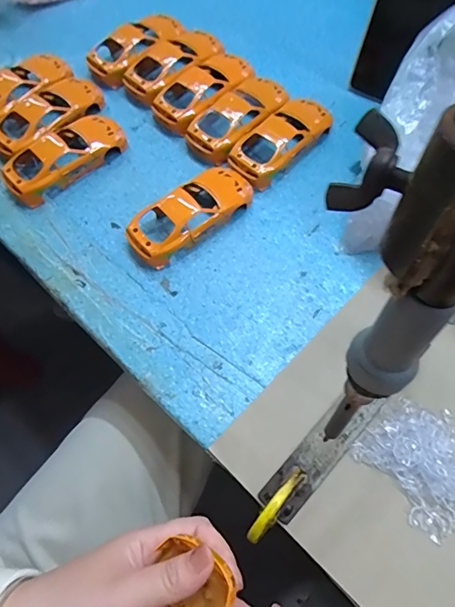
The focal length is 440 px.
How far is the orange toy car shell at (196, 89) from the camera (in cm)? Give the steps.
Endpoints: (159, 124), (238, 56)
Actual span ≈ 11.5 cm
Apparent span = √((238 - 159)² + (124 - 56)²) = 104 px
Distance from the camera = focal length · actual span / apparent span = 440 · 11.5 / 104 = 48.7 cm
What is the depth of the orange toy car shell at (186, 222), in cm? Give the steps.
Endpoints: (134, 252), (240, 175)
Actual span ≈ 12.5 cm
Apparent span = √((240 - 134)² + (252 - 175)²) = 131 px
Distance from the camera = focal length · actual span / apparent span = 440 · 12.5 / 131 = 42.0 cm
